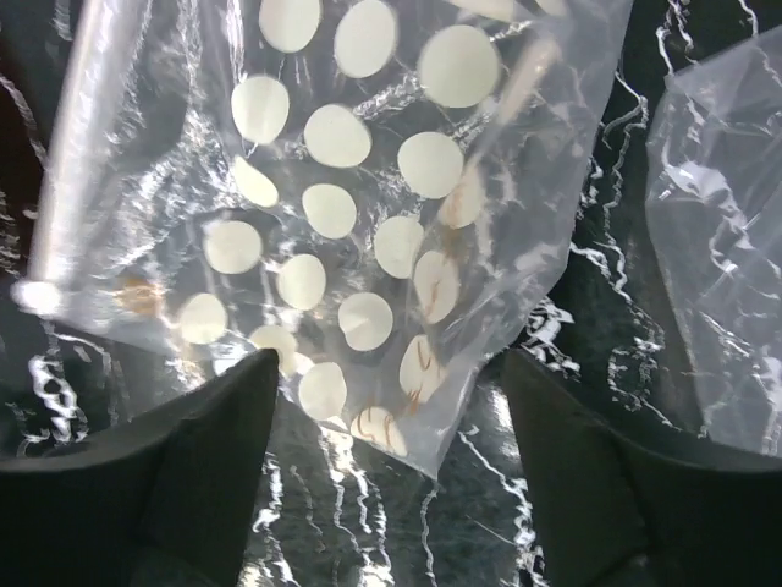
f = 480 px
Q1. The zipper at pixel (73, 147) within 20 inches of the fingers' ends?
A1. yes

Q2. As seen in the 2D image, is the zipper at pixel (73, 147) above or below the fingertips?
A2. above

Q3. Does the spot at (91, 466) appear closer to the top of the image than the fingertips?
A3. no

